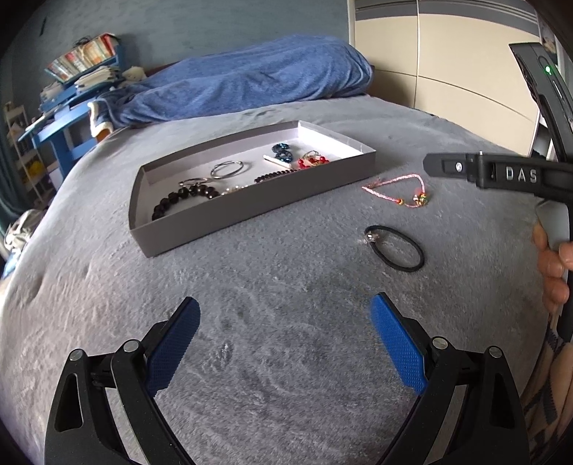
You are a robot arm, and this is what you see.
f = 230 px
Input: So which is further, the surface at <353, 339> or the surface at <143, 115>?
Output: The surface at <143, 115>
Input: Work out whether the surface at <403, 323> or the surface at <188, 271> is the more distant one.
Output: The surface at <188, 271>
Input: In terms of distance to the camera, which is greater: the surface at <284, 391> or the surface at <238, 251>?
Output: The surface at <238, 251>
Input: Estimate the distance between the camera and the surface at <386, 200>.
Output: 23.6 centimeters
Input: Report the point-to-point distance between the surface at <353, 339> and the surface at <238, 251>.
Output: 11.5 centimeters
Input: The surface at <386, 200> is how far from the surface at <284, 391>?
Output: 21.5 centimeters
